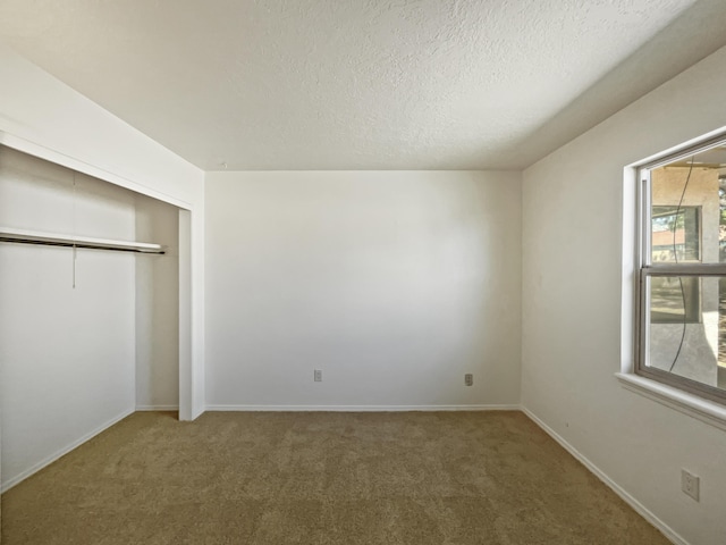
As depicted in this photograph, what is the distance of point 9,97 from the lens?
1.44 meters

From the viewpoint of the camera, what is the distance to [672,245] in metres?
1.85

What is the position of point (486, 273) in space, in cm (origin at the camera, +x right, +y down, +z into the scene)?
(130, 1, 326)

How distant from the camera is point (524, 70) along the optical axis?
1.59m

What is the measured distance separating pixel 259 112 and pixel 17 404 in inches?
101

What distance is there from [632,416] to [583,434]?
52cm

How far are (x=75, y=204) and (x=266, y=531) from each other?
2826mm

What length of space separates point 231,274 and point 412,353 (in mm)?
2075

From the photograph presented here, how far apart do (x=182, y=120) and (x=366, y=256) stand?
1.92m

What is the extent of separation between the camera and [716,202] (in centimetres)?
161

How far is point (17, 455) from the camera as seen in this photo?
6.85 ft

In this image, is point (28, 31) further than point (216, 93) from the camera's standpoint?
No

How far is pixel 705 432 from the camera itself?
1513mm

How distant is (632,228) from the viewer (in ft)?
6.64

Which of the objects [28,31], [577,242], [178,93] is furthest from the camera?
[577,242]

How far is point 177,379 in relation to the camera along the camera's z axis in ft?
10.4

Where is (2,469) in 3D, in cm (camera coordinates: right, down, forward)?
(-236, 129, 201)

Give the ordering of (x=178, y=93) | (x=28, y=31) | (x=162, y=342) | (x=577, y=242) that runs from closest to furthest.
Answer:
(x=28, y=31)
(x=178, y=93)
(x=577, y=242)
(x=162, y=342)

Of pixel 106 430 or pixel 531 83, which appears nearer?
pixel 531 83

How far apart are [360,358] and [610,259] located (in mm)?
2295

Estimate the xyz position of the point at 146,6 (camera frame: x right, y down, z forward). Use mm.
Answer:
(-849, -1045, 1208)

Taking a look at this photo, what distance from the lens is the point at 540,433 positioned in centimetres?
275

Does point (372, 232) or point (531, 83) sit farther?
point (372, 232)
